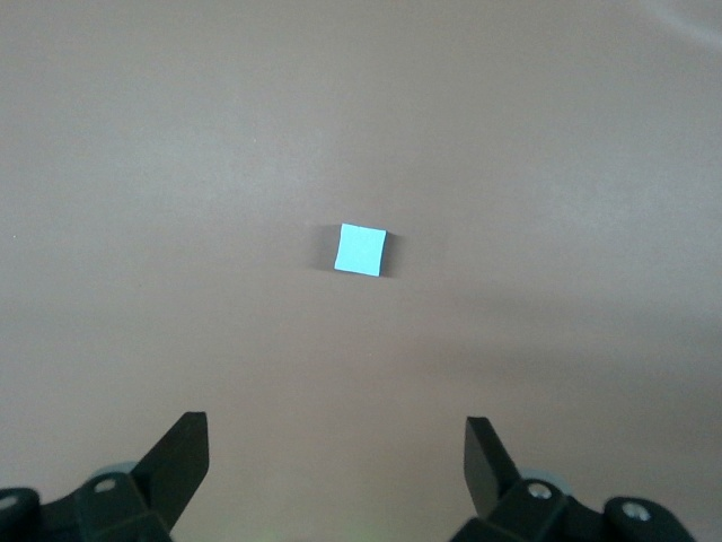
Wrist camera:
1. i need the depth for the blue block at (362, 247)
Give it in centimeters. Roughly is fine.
58 cm
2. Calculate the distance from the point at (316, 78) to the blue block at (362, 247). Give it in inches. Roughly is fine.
10 in
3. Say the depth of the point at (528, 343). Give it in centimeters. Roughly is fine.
64 cm
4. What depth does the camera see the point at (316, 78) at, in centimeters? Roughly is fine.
61 cm
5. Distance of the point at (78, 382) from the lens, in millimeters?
665 mm
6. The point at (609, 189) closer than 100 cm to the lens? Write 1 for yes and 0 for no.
1
